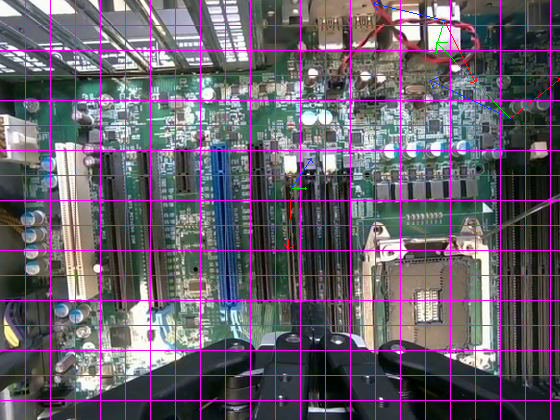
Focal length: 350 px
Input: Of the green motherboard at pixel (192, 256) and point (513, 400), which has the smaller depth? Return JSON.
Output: {"value": "point (513, 400)"}
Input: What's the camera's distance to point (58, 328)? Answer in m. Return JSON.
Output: {"value_m": 0.191}
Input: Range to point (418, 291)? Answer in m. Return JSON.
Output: {"value_m": 0.206}
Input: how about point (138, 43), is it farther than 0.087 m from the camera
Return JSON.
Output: {"value": true}
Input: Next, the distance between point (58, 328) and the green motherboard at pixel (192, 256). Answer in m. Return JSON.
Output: {"value_m": 0.082}
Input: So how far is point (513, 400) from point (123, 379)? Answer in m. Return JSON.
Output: {"value_m": 0.204}
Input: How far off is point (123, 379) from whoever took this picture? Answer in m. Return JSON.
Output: {"value_m": 0.207}
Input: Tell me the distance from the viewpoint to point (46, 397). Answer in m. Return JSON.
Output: {"value_m": 0.200}
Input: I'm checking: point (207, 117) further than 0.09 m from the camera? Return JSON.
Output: {"value": true}
